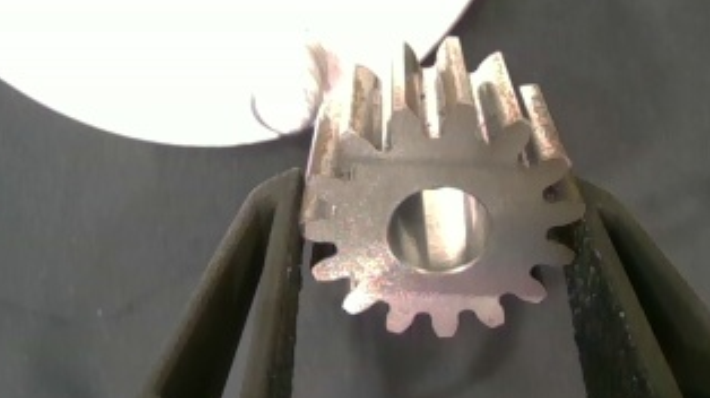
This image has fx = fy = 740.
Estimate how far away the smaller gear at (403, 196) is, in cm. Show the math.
Physical span ≈ 3.9 cm
Endpoints: (302, 217), (568, 163)
Apparent span = √((568 − 302)² + (217 − 163)²) = 271 px
Distance from the camera = focal length × physical span ÷ apparent span = 740 × 3.9 ÷ 271 = 10.6 cm
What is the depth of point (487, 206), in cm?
10.6
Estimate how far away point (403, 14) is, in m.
0.162
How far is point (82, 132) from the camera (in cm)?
17.5
